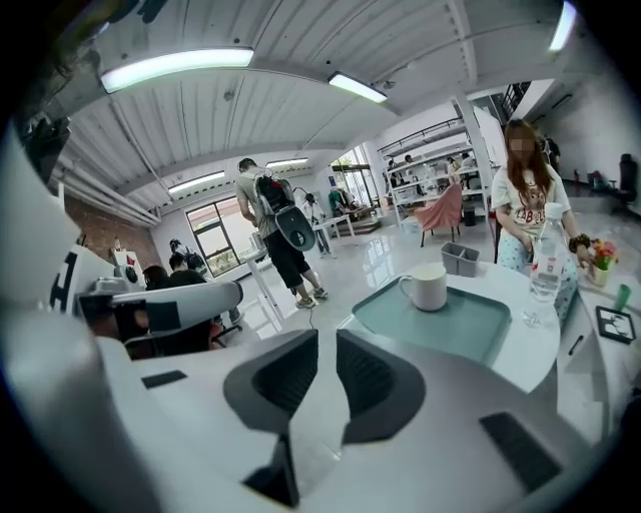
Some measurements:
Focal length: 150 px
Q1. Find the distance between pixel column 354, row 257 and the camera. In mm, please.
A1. 2830 mm

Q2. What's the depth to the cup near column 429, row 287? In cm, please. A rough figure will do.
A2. 28 cm

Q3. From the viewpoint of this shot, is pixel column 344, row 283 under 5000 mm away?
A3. yes

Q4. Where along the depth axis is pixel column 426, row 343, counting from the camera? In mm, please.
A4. 232 mm

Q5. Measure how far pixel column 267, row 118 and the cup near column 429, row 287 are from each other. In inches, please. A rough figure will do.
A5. 122 in

